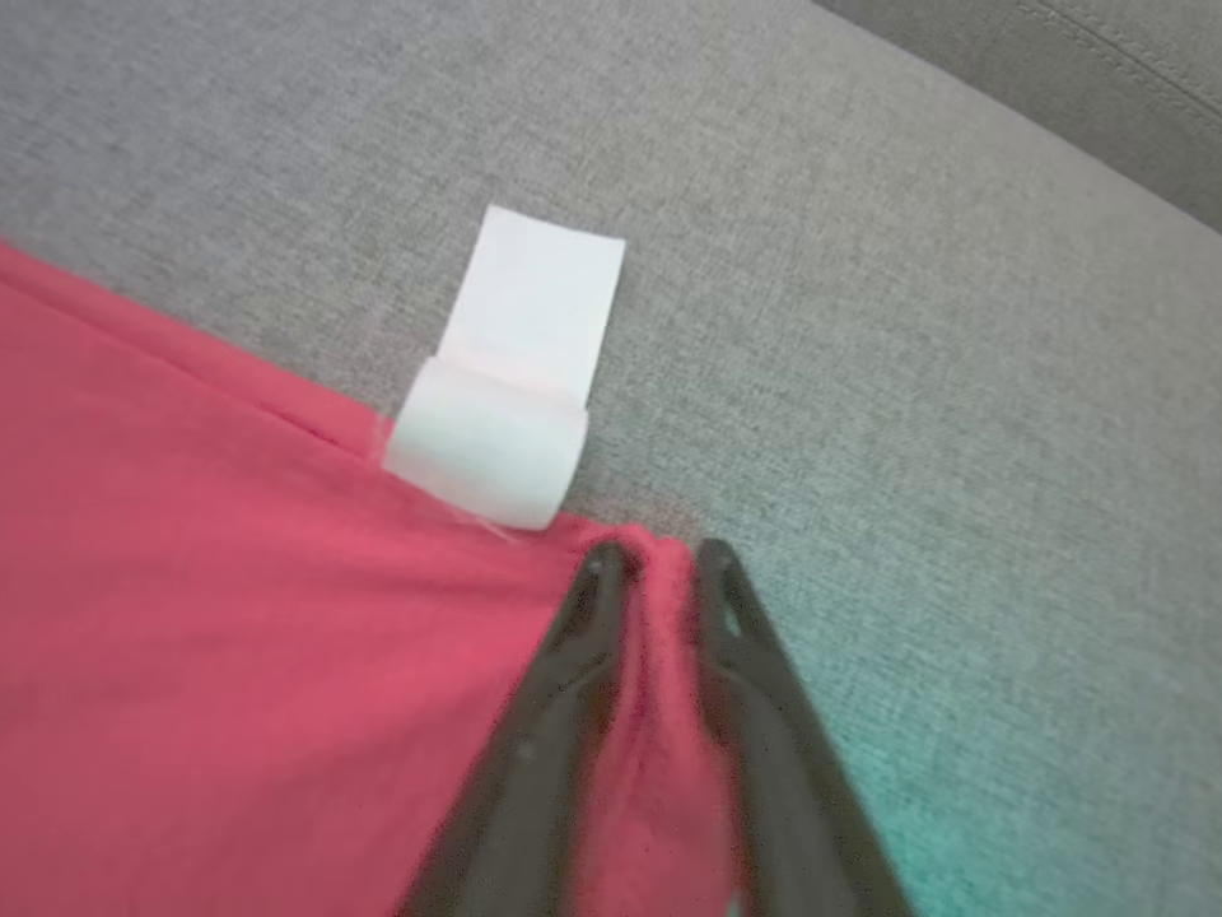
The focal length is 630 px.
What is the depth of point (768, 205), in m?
0.127
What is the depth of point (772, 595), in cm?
10.1
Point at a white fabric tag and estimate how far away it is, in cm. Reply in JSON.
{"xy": [488, 437], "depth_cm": 8.9}
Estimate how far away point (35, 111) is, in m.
0.099
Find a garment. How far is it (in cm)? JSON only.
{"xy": [187, 638], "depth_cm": 7.9}
